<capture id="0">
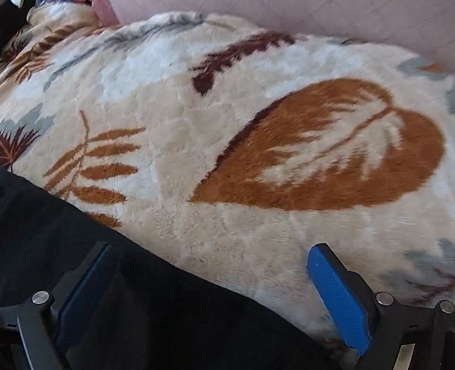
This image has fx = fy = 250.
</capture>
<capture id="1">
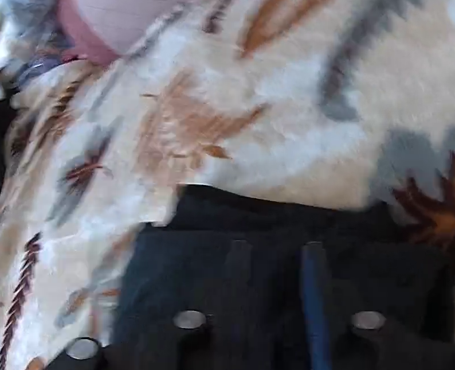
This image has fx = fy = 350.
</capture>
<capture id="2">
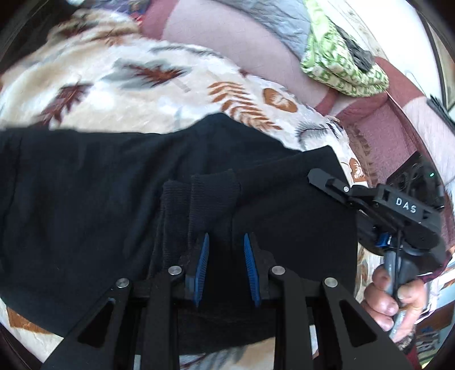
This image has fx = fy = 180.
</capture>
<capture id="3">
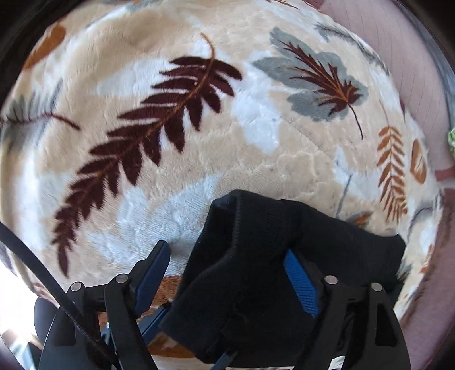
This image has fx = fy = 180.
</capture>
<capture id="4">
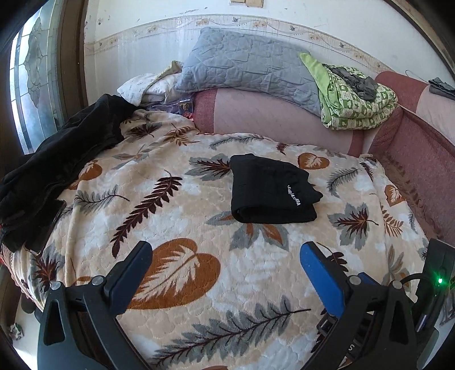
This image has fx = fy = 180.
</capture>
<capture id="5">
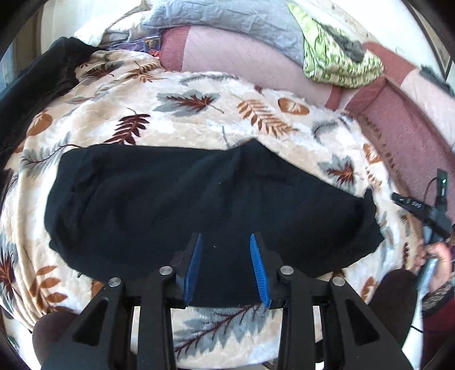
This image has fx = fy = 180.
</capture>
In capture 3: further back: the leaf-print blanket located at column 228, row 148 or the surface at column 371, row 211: surface at column 371, row 211
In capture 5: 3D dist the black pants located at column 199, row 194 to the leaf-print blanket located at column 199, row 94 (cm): 29.1
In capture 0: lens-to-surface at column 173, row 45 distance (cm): 22.0
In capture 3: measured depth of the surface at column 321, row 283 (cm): 6.9
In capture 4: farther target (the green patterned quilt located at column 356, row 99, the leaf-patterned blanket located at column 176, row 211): green patterned quilt
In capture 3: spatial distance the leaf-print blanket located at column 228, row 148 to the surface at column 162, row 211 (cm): 6.4
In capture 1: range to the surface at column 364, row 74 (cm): 22.3
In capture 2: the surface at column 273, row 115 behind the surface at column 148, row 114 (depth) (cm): 15.4
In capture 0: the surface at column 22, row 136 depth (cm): 20.2
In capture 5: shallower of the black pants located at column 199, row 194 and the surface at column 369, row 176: black pants located at column 199, row 194
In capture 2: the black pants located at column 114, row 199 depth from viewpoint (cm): 11.7
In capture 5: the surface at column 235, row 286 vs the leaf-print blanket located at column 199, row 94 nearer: surface at column 235, row 286
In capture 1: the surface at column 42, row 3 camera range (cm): 55.2
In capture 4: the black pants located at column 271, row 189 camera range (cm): 34.3
